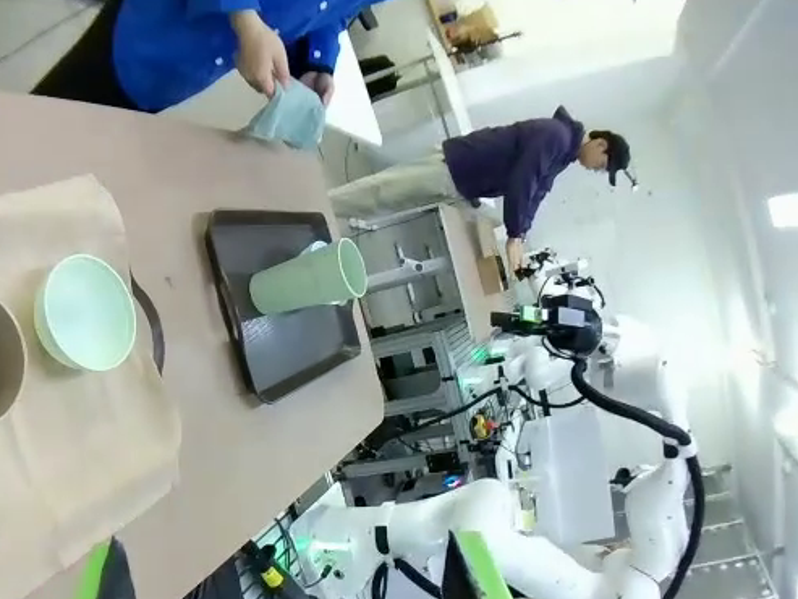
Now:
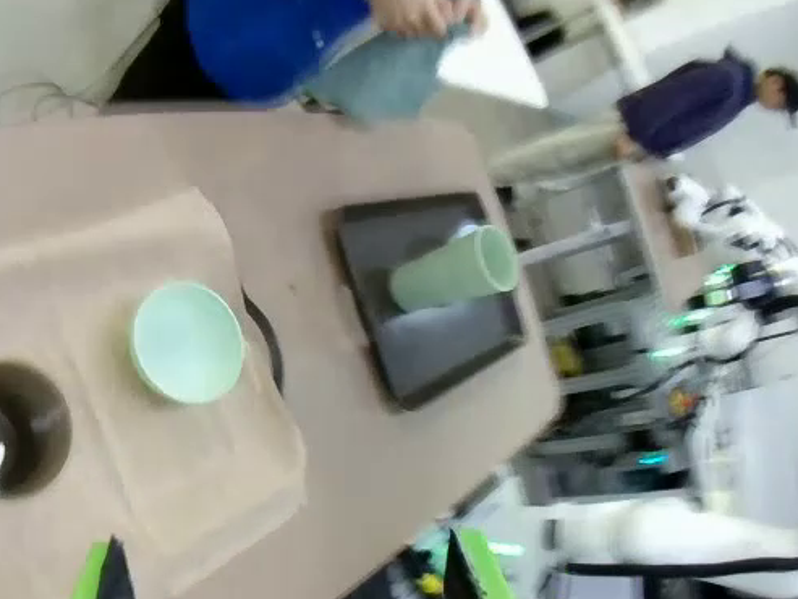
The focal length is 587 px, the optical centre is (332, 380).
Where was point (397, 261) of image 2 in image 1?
[257, 267]
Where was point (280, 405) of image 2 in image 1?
[160, 384]
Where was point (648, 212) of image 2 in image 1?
[461, 252]
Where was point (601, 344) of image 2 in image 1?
[403, 374]
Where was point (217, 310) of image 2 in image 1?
[114, 285]
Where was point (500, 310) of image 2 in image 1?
[340, 321]
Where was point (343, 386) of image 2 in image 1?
[209, 376]
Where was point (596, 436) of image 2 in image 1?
[399, 458]
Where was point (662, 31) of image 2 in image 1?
[492, 86]
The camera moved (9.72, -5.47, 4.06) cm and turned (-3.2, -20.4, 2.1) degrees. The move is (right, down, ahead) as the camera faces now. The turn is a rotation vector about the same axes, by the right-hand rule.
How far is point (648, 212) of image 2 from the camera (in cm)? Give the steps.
In image 1: (461, 252)
Lens distortion: too large to triangulate
Estimated depth ≈ 214.2 cm
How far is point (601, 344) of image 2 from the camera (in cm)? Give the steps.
In image 1: (403, 374)
Lens distortion: too large to triangulate
Estimated depth ≈ 278.1 cm
